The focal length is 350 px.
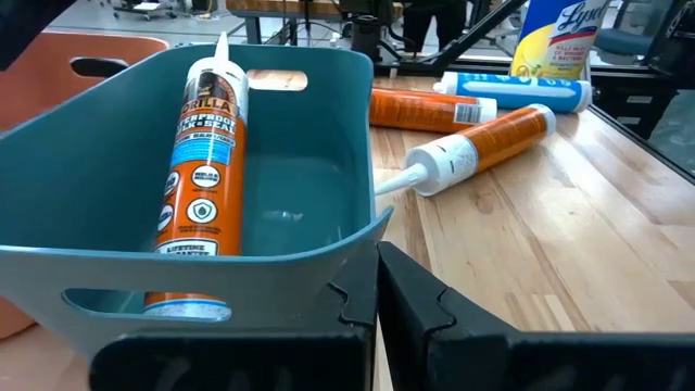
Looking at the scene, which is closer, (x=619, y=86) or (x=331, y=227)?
(x=331, y=227)

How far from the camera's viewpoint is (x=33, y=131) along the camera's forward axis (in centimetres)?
18.4

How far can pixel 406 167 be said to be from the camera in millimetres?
367

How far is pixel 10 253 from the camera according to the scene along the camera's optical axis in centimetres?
11.8

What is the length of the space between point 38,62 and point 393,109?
0.404 metres

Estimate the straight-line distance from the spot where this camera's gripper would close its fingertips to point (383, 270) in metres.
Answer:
0.024

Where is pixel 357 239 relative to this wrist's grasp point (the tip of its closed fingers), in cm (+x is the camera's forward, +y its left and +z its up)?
(1.2, 0.8, 0.5)

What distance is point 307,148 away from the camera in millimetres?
398

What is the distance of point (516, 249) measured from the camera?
0.309 meters

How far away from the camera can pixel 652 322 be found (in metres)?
0.251

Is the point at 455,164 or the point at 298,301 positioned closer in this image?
the point at 298,301

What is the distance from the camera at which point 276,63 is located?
1.139 feet

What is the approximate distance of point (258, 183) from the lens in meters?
0.371

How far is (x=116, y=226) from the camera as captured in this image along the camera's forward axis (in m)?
0.248

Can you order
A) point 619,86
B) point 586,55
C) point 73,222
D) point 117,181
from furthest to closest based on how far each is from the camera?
point 619,86
point 586,55
point 117,181
point 73,222

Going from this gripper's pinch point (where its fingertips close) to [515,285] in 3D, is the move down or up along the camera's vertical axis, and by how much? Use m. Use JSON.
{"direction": "down", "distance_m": 0.049}

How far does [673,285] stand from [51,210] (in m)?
0.443

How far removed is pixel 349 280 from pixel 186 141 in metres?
0.205

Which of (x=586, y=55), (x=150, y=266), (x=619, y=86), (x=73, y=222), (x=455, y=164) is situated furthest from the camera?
(x=619, y=86)

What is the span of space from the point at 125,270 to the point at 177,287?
1.8 centimetres

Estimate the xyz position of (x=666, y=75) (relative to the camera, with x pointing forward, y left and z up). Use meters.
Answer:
(0.719, -0.653, 0.253)

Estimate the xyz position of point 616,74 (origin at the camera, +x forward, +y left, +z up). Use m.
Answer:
(0.713, -0.545, 0.254)

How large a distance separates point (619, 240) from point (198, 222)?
1.182 ft

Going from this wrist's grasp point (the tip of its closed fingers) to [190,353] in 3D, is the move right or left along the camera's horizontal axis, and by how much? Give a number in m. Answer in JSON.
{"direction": "left", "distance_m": 0.026}

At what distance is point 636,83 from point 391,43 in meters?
0.513

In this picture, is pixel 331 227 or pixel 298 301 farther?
pixel 331 227

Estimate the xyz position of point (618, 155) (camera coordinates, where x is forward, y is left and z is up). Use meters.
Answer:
(0.464, -0.357, 0.056)
